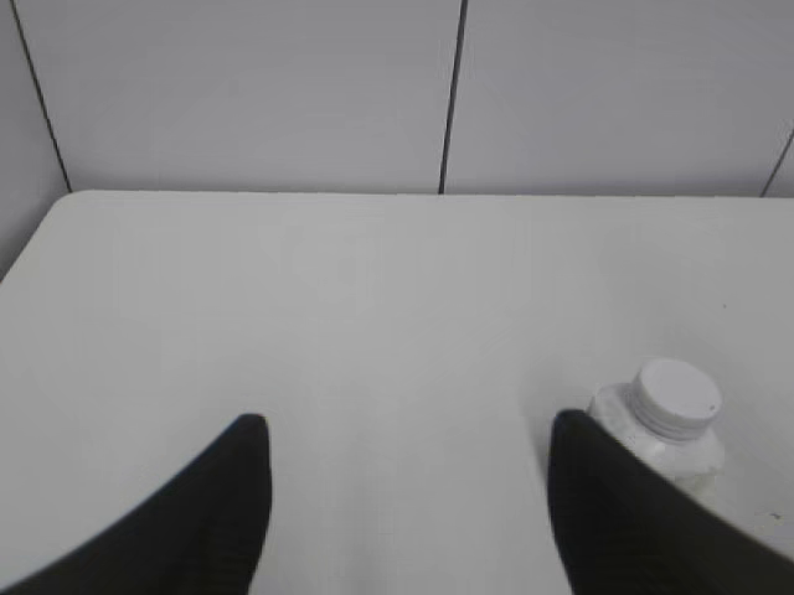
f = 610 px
To be level with the white ribbed cap, the gripper must still advance 5.2 inches.
Compared with the jaws, the white ribbed cap is off to the right.
